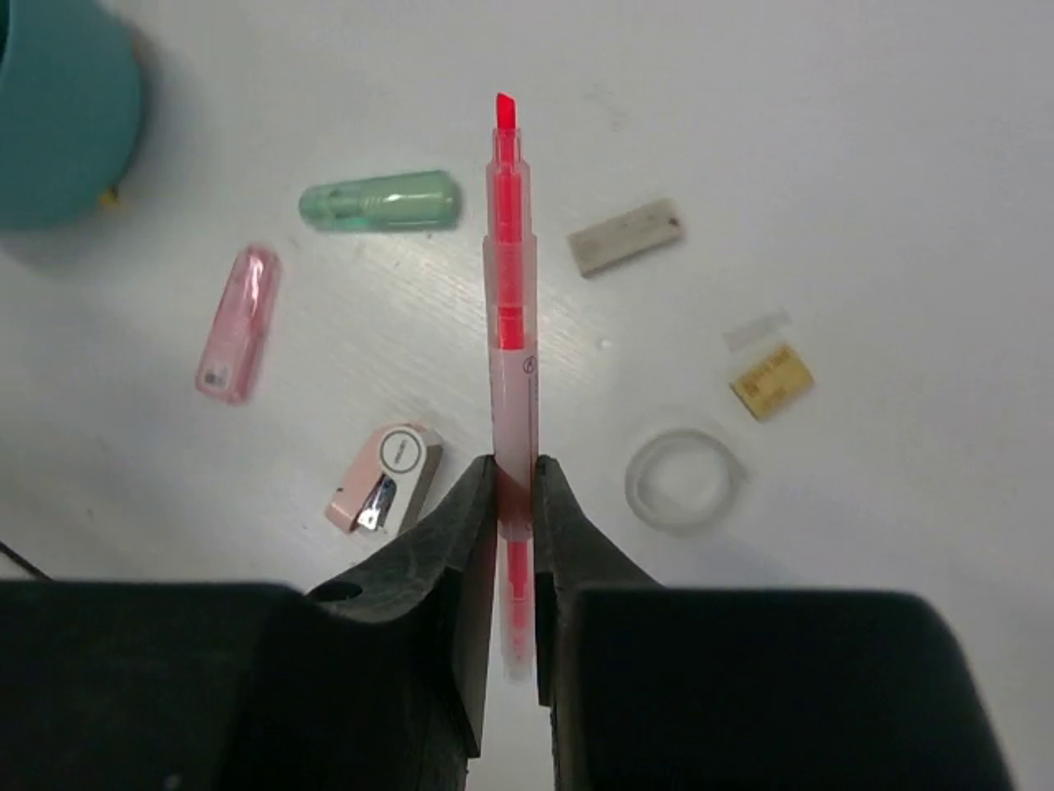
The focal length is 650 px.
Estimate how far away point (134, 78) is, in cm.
34.3
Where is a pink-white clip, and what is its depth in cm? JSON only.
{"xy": [382, 493], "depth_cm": 32.0}
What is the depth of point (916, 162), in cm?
31.1
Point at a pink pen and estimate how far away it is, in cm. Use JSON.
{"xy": [511, 246], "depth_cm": 12.7}
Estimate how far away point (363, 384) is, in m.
0.34
